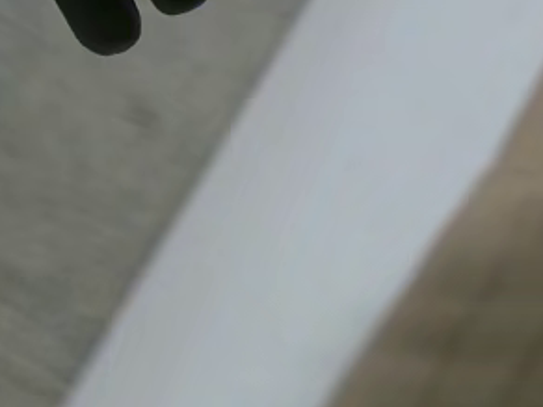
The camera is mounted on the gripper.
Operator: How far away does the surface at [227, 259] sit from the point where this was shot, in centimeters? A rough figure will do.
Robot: About 46 centimeters
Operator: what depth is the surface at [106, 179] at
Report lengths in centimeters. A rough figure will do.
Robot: About 60 centimeters
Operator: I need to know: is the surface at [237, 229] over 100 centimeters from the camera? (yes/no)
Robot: No
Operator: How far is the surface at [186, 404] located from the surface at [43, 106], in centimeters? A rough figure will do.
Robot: About 29 centimeters
